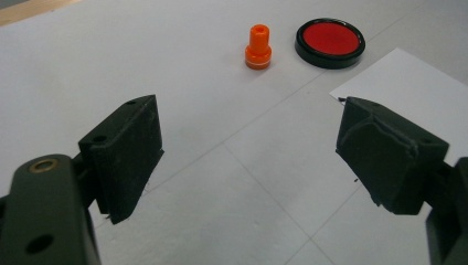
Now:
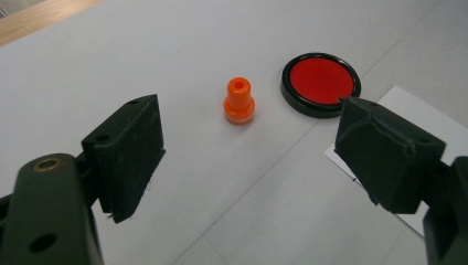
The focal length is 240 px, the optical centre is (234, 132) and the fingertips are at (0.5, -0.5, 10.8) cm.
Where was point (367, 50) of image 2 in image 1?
[374, 21]
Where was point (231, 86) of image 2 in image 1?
[253, 30]
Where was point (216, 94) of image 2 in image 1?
[239, 47]
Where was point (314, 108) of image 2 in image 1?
[323, 58]
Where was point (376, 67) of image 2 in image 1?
[382, 34]
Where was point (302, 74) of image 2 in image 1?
[315, 34]
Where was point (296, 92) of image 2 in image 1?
[308, 46]
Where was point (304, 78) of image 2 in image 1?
[315, 37]
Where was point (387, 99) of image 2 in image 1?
[390, 58]
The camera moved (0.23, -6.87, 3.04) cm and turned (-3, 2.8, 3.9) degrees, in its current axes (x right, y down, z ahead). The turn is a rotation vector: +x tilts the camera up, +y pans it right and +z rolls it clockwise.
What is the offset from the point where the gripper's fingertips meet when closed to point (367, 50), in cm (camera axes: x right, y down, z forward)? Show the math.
Same point in image 1: (374, 21)
Lens distortion: small
Without the rotation = (374, 21) rotated by (3, -2.8, -3.9) degrees = (354, 0)
Parallax in y = 0 − 50 = -50 px
Pixels from centre = 0 − 132 = -132 px
Depth = (focal length × move down − pixels from centre × move ahead) ÷ parallax = (240 × (-6.87) − (-132) × 3.04) ÷ (-50) = (-1648.8 − (-401.28)) ÷ (-50) = -1247.52 ÷ (-50) = 25.0 cm
Right of the camera ≈ 14.0 cm
Down from the camera ≈ -8.7 cm
From the fingertips = (right, down, depth) − fingertips = (14.0, -8.7, 25.0) − (0.5, -0.5, 10.8) = (13.5, -8.2, 14.2) cm
Between the fingers? no
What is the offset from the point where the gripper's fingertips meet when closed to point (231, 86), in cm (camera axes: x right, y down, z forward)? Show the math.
Same point in image 1: (253, 30)
Lens distortion: small
Without the rotation = (253, 30) rotated by (3, -2.8, -3.9) degrees = (234, 14)
Parallax in y = 14 − 86 = -72 px
Pixels from centre = 14 − 132 = -118 px
Depth = (focal length × move down − pixels from centre × move ahead) ÷ parallax = (240 × (-6.87) − (-118) × 3.04) ÷ (-72) = (-1648.8 − (-358.72)) ÷ (-72) = -1290.08 ÷ (-72) = 17.9 cm
Right of the camera = (x − centre x) × depth ÷ focal length = (231 − 234) × 17.9 ÷ 240 = -0.2 cm
Down from the camera = (y − centre y) × depth ÷ focal length = (86 − 132) × 17.9 ÷ 240 = -3.4 cm
From the fingertips = (right, down, depth) − fingertips = (-0.2, -3.4, 17.9) − (0.5, -0.5, 10.8) = (-0.7, -2.9, 7.1) cm
Between the fingers? no
